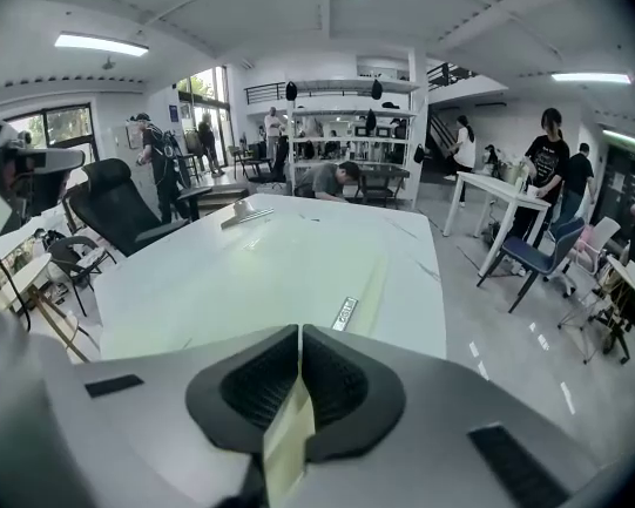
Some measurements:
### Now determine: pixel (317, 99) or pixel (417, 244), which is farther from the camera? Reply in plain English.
In terms of distance to the camera, between pixel (317, 99) and pixel (417, 244) the larger belongs to pixel (317, 99).

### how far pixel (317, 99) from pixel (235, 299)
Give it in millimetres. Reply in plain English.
Straight-line distance, pixel (317, 99) to pixel (235, 299): 8737 mm.

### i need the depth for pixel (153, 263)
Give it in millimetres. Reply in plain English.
The distance from the camera to pixel (153, 263) is 331 mm.

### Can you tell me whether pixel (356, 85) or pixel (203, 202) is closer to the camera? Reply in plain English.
Comparing pixel (356, 85) and pixel (203, 202), the smaller distance from the camera belongs to pixel (356, 85).

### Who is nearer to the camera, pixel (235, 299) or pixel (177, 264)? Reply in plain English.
Between pixel (235, 299) and pixel (177, 264), the lens is nearest to pixel (235, 299).

